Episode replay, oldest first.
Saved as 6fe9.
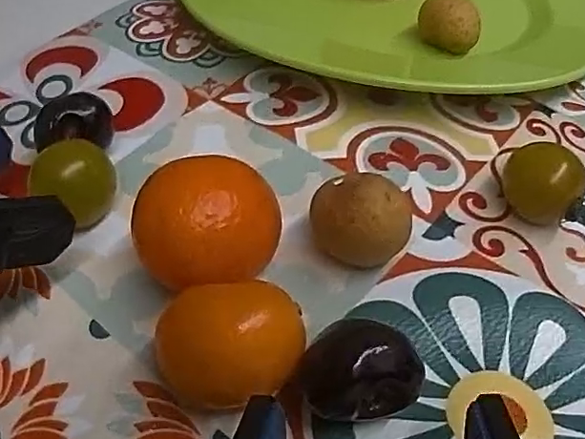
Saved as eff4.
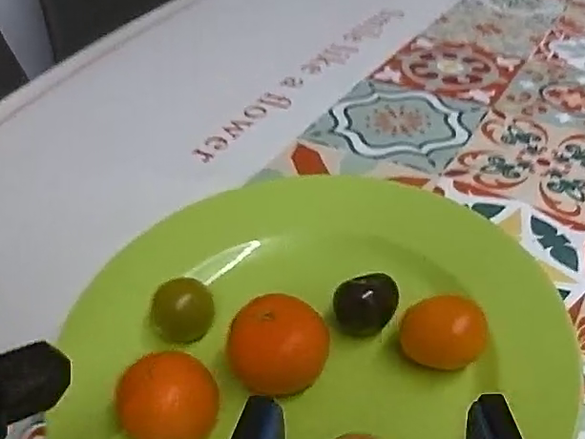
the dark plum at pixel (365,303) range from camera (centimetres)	24.0
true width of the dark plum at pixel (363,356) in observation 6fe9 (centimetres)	2.7
